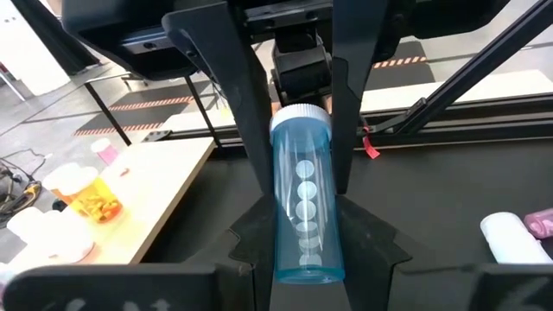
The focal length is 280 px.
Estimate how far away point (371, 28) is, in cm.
9.9
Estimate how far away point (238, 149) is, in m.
0.488
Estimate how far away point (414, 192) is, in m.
0.334
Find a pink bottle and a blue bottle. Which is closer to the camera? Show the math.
Pink bottle: at (538, 220), depth ≈ 25.4 cm
Blue bottle: at (308, 260), depth ≈ 8.2 cm
Depths: 8.2 < 25.4
Closer: blue bottle
